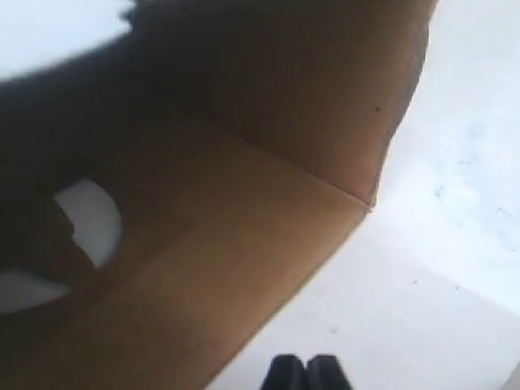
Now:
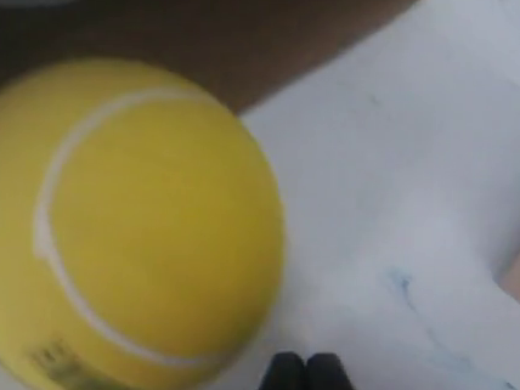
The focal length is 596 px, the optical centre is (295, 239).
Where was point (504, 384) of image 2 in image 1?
out of view
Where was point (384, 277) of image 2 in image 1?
out of view
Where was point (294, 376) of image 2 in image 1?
on the gripper
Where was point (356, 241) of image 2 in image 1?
out of view
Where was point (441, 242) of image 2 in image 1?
out of view
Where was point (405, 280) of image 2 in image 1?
out of view
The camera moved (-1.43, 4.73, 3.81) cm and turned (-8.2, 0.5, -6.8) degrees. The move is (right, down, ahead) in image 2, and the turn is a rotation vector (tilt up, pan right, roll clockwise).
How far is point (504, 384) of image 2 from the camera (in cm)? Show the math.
Match in image 1: out of view, so can't triangulate
Depth by eye ≈ 14.5 cm
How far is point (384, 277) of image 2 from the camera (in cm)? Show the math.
Match in image 1: out of view, so can't triangulate
Depth by eye ≈ 15.5 cm
